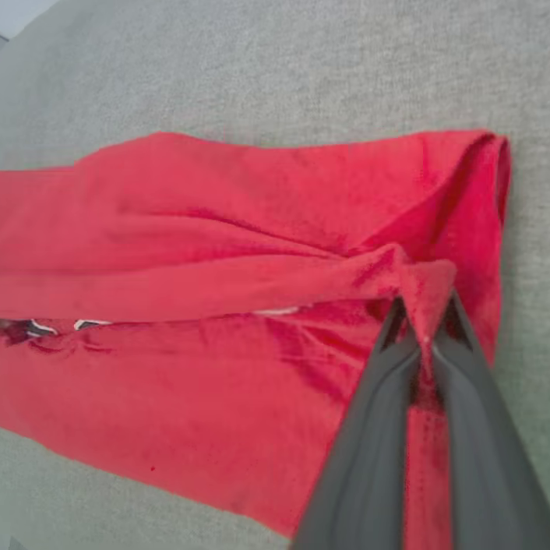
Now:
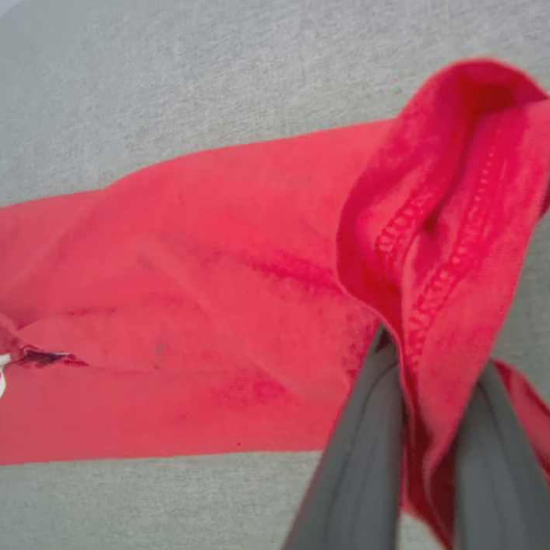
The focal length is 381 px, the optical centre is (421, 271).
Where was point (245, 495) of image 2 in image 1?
out of view
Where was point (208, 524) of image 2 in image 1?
out of view
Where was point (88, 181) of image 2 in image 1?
[238, 143]
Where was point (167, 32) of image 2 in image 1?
out of view
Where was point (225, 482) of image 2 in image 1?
out of view
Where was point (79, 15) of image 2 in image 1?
out of view
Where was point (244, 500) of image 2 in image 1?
out of view
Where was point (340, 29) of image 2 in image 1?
out of view
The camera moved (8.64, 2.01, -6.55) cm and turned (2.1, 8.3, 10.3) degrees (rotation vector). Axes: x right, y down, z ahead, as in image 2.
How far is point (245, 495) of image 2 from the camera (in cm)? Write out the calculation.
Match in image 1: out of view, so can't triangulate
Depth: about 17.6 cm
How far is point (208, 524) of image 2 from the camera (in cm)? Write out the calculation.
Match in image 1: out of view, so can't triangulate
Depth: about 18.1 cm
